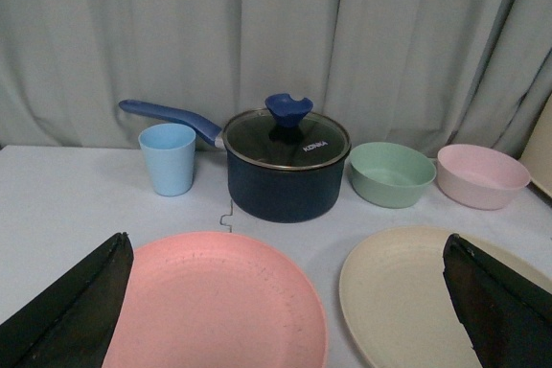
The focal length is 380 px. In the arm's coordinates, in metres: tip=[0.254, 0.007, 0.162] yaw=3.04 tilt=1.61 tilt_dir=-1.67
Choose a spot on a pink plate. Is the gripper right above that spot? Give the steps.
Pink plate: pixel (218, 308)
Spot straight below the gripper: below the picture
Error right in the picture ≈ -0.024 m
Error up in the picture ≈ 0.191 m
Picture right, in the arm's axes = (cos(yaw), sin(yaw)) = (cos(3.04), sin(3.04)) = (-0.995, 0.101)
Picture up, in the arm's axes = (-sin(yaw), cos(yaw)) = (-0.101, -0.995)
Move = error right * picture right + error up * picture up = -0.024 * (-0.995, 0.101) + 0.191 * (-0.101, -0.995) = (0.005, -0.192) m
Goal = tip + move = (0.254, 0.007) + (0.005, -0.192) = (0.259, -0.185) m
Length of the move = sqrt(0.005^2 + (-0.192)^2) = 0.192 m
Lined up (within 0.02 m)? 0.192 >= 0.02, so no
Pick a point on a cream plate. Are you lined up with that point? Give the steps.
Cream plate: pixel (405, 330)
Spot straight below the gripper: below the picture
Error right in the picture ≈ 0.155 m
Error up in the picture ≈ 0.164 m
Picture right, in the arm's axes = (cos(yaw), sin(yaw)) = (cos(3.04), sin(3.04)) = (-0.995, 0.101)
Picture up, in the arm's axes = (-sin(yaw), cos(yaw)) = (-0.101, -0.995)
Move = error right * picture right + error up * picture up = 0.155 * (-0.995, 0.101) + 0.164 * (-0.101, -0.995) = (-0.171, -0.148) m
Goal = tip + move = (0.254, 0.007) + (-0.171, -0.148) = (0.083, -0.141) m
Length of the move = sqrt((-0.171)^2 + (-0.148)^2) = 0.226 m
Lined up (within 0.02 m)? 0.226 >= 0.02, so no
